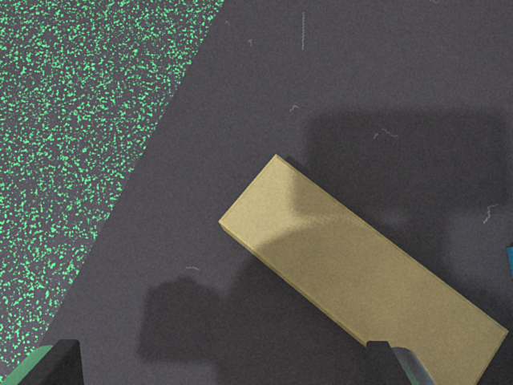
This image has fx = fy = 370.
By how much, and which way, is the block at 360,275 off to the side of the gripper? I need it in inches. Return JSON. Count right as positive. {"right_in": 1.7}
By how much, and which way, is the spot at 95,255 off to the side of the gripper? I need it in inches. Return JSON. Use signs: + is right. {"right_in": -2.3}
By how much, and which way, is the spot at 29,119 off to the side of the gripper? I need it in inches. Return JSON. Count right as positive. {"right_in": -3.7}
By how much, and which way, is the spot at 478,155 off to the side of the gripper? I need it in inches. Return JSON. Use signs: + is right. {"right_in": 4.0}
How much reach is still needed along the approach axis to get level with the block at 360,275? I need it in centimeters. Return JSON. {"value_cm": 3.8}
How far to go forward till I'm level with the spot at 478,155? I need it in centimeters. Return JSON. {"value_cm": 8.0}
